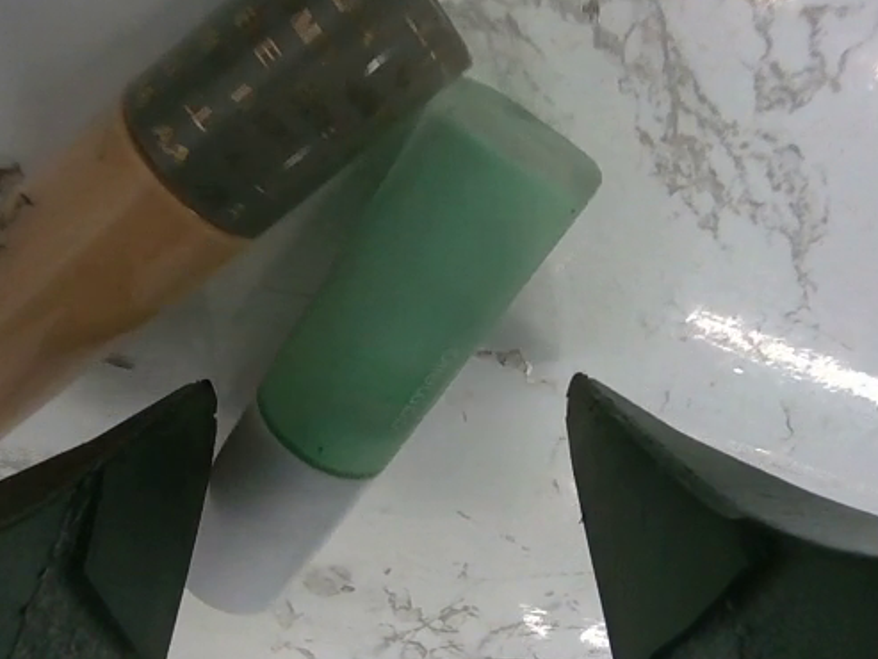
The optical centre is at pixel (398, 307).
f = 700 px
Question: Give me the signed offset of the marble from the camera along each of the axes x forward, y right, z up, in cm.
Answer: (12.8, 6.3, 4.9)

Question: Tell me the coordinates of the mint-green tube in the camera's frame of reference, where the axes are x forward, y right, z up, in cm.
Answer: (10.6, 1.3, 1.8)

